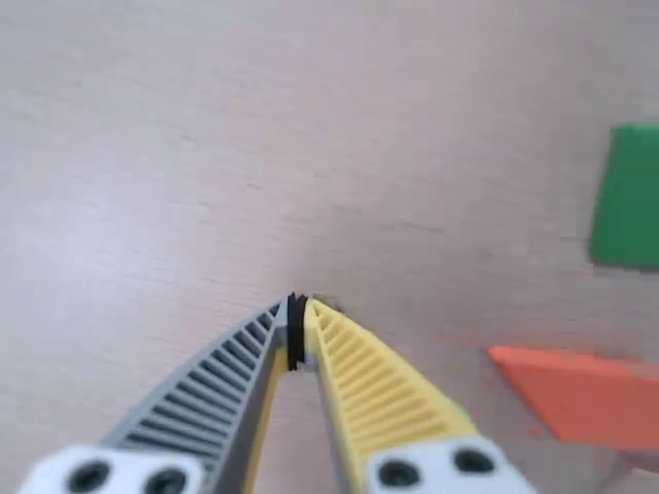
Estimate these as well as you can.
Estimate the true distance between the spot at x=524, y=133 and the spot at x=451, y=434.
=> Looks like 7.0 cm.
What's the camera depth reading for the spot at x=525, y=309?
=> That's 12.2 cm.
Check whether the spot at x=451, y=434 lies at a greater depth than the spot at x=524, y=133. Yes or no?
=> no
